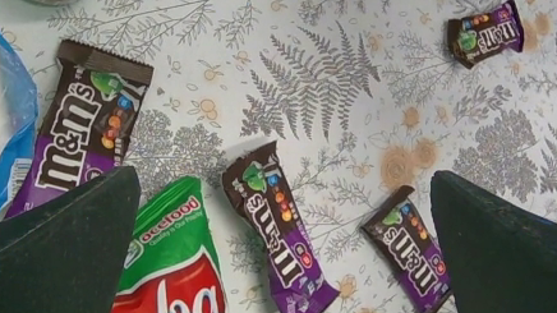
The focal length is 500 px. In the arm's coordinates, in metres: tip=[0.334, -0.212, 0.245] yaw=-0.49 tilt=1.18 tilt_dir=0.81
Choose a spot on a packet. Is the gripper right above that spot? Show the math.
Packet: pixel (256, 185)
Going straight down, the gripper lands at: (103, 206)
Gap right in the image ≈ 0.103 m
Gap up in the image ≈ 0.017 m
Image right, in the arm's axes = (cos(yaw), sin(yaw)) = (cos(-0.49), sin(-0.49)) = (0.882, -0.471)
Image up, in the arm's axes = (-sin(yaw), cos(yaw)) = (0.471, 0.882)
Move = gap right * image right + gap up * image up = 0.103 * (0.882, -0.471) + 0.017 * (0.471, 0.882) = (0.099, -0.034) m
Goal = tip + move = (0.334, -0.212) + (0.099, -0.034) = (0.433, -0.246) m
Length of the move = sqrt(0.099^2 + (-0.034)^2) = 0.105 m
Lined up (within 0.02 m)? 0.105 >= 0.02, so no
